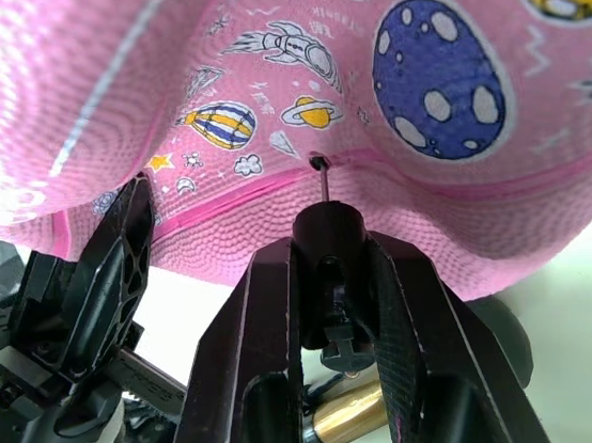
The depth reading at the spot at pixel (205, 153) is 5 inches.
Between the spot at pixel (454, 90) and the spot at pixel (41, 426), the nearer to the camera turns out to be the spot at pixel (454, 90).
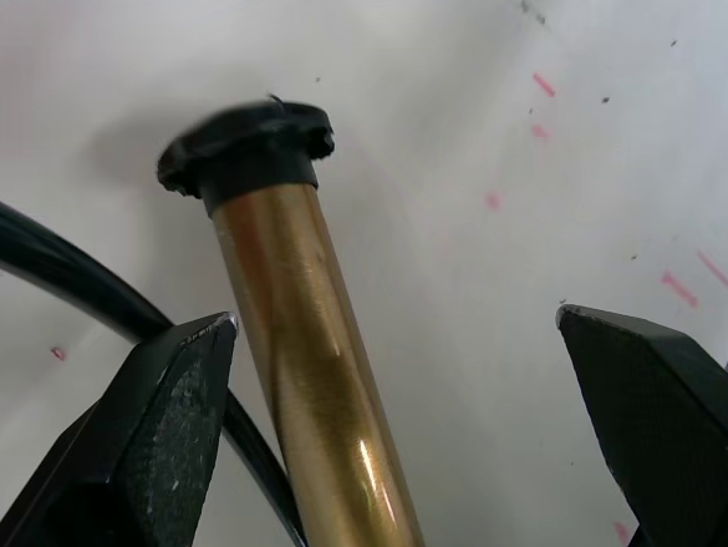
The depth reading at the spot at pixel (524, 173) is 7 inches.
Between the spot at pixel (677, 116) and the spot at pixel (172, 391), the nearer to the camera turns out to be the spot at pixel (172, 391).
